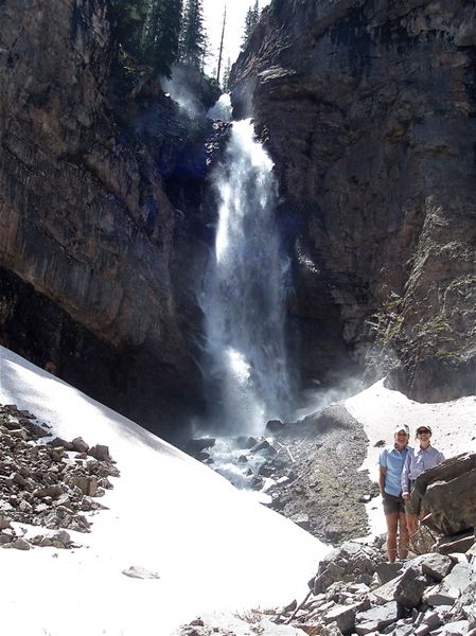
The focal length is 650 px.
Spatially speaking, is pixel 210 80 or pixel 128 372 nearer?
pixel 128 372

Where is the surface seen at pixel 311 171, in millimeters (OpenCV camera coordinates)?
(4258, -8546, 38062)

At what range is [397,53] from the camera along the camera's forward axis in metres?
36.6

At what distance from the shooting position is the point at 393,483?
845 cm

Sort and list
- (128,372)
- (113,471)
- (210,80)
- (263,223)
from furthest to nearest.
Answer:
1. (210,80)
2. (263,223)
3. (128,372)
4. (113,471)

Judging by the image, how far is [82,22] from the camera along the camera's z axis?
2903 centimetres

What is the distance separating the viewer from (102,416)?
1712 cm

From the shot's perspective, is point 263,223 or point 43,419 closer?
point 43,419

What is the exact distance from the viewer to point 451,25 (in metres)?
35.2

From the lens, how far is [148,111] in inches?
1462

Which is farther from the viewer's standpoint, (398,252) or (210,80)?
(210,80)

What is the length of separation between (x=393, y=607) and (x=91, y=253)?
24451mm

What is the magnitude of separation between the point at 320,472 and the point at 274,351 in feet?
38.2

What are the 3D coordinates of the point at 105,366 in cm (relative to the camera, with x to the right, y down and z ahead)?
(-607, 221, 2994)

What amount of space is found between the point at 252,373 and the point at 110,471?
19.8 m

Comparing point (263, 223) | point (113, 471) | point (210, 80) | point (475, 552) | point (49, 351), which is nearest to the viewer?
point (475, 552)

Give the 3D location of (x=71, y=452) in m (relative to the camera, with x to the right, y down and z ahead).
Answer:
(-3.35, 2.70, 13.16)

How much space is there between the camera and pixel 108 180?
2970cm

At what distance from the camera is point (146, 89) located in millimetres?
36656

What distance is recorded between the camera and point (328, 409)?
2778 cm

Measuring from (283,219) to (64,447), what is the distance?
2619cm

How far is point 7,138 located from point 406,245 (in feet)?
62.1

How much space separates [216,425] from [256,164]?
16.2 m
